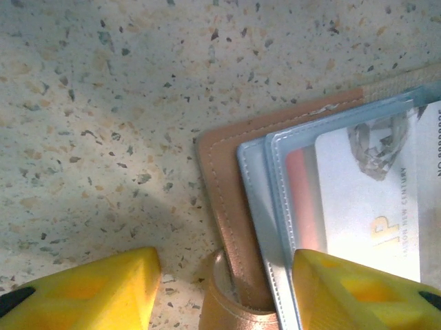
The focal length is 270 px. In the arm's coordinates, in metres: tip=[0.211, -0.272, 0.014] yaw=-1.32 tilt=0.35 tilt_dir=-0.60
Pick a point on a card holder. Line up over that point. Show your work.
Card holder: at (224, 206)
Spot straight below the gripper: (223, 260)
Gap right in the image ≈ 0.000 m
Gap up in the image ≈ 0.021 m
Image right, in the arm's axes = (cos(yaw), sin(yaw)) = (cos(-1.32), sin(-1.32)) = (0.248, -0.969)
Image up, in the arm's axes = (-sin(yaw), cos(yaw)) = (0.969, 0.248)
Move = gap right × image right + gap up × image up = 0.000 × (0.248, -0.969) + 0.021 × (0.969, 0.248) = (0.020, 0.005) m
Target = tip + move = (0.211, -0.272) + (0.020, 0.005) = (0.231, -0.267) m
Length of the move = √(0.020² + 0.005²) = 0.021 m
Lined up before the move (within 0.02 m)? 0.021 ≥ 0.02, so no
